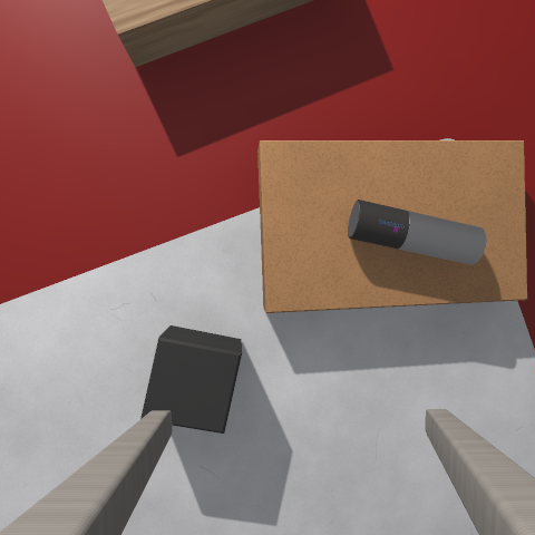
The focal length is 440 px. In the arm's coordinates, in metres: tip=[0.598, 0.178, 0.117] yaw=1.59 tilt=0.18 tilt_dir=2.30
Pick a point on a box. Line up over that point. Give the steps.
Box: at (397, 177)
Going straight down, the gripper lands at: (265, 334)
Error right in the image ≈ 0.073 m
Error up in the image ≈ 0.090 m
Image right, in the arm's axes = (cos(yaw), sin(yaw)) = (cos(1.59), sin(1.59)) = (-0.019, 1.000)
Image up, in the arm's axes = (-sin(yaw), cos(yaw)) = (-1.000, -0.019)
Move = error right × image right + error up × image up = 0.073 × (-0.019, 1.000) + 0.090 × (-1.000, -0.019) = (-0.091, 0.071) m
Target = tip + move = (0.598, 0.178) + (-0.091, 0.071) = (0.507, 0.249) m
Distance to move = √((-0.091)² + 0.071²) = 0.115 m
Lined up before the move (within 0.02 m)? 0.115 ≥ 0.02, so no
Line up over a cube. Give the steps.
Cube: at (194, 378)
Going straight down, the gripper lands at: (265, 334)
Error right in the image ≈ -0.037 m
Error up in the image ≈ -0.013 m
Image right, in the arm's axes = (cos(yaw), sin(yaw)) = (cos(1.59), sin(1.59)) = (-0.019, 1.000)
Image up, in the arm's axes = (-sin(yaw), cos(yaw)) = (-1.000, -0.019)
Move = error right × image right + error up × image up = -0.037 × (-0.019, 1.000) + (-0.013) × (-1.000, -0.019) = (0.014, -0.037) m
Target = tip + move = (0.598, 0.178) + (0.014, -0.037) = (0.612, 0.141) m
Distance to move = √(0.014² + (-0.037)²) = 0.040 m
Lined up before the move (within 0.02 m)? 0.040 ≥ 0.02, so no
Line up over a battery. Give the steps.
Battery: at (416, 232)
Going straight down, the gripper lands at: (265, 334)
Error right in the image ≈ 0.075 m
Error up in the image ≈ 0.058 m
Image right, in the arm's axes = (cos(yaw), sin(yaw)) = (cos(1.59), sin(1.59)) = (-0.019, 1.000)
Image up, in the arm's axes = (-sin(yaw), cos(yaw)) = (-1.000, -0.019)
Move = error right × image right + error up × image up = 0.075 × (-0.019, 1.000) + 0.058 × (-1.000, -0.019) = (-0.059, 0.074) m
Target = tip + move = (0.598, 0.178) + (-0.059, 0.074) = (0.539, 0.252) m
Distance to move = √((-0.059)² + 0.074²) = 0.095 m
Lined up before the move (within 0.02 m)? 0.095 ≥ 0.02, so no
